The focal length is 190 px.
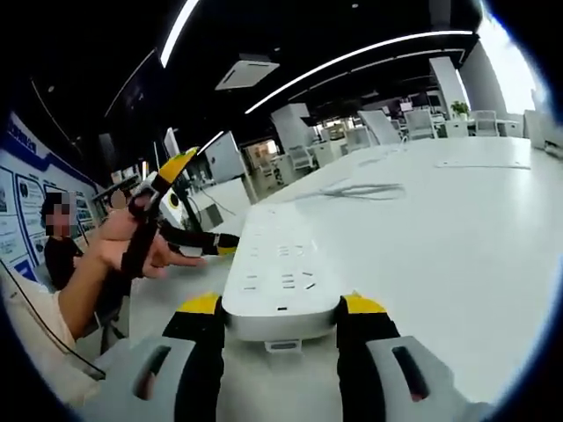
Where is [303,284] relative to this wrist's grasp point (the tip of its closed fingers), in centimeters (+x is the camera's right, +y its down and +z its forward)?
(0.3, -1.1, -1.8)

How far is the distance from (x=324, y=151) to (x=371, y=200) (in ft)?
11.173

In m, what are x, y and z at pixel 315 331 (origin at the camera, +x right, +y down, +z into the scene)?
(0.019, 0.066, 0.089)

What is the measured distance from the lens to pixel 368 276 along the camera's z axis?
0.137 metres

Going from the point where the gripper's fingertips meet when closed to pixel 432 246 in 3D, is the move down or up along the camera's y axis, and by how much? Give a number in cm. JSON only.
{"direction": "up", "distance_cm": 2.5}

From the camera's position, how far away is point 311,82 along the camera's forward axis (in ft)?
13.853

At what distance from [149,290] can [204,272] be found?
4.53 inches

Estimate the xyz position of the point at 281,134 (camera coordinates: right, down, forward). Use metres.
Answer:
(0.004, -2.365, 5.125)

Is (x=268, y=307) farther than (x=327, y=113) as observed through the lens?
No

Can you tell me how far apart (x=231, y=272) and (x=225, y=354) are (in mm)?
67

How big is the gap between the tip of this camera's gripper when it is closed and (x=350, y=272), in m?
0.056

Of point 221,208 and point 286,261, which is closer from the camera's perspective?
point 286,261

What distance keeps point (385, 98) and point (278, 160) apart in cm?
378.5

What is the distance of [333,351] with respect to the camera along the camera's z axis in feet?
0.287

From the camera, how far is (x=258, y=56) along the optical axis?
2233 mm

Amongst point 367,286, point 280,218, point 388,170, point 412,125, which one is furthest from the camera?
point 412,125

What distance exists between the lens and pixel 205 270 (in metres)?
0.244

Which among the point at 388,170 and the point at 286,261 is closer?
the point at 286,261

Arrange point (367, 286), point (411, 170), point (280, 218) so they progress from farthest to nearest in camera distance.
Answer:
point (411, 170)
point (280, 218)
point (367, 286)

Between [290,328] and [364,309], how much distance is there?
0.041 m

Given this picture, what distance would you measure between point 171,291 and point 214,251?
8.8cm

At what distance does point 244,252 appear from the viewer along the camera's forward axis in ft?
0.493

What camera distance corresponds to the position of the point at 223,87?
2710mm

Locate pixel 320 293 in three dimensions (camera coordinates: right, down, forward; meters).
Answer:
(0.024, 0.047, 0.101)

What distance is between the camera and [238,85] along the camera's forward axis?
289.0 cm

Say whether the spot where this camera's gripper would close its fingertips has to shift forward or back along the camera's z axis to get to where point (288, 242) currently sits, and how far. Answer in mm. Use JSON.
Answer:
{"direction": "forward", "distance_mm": 40}

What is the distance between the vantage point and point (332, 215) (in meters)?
0.276
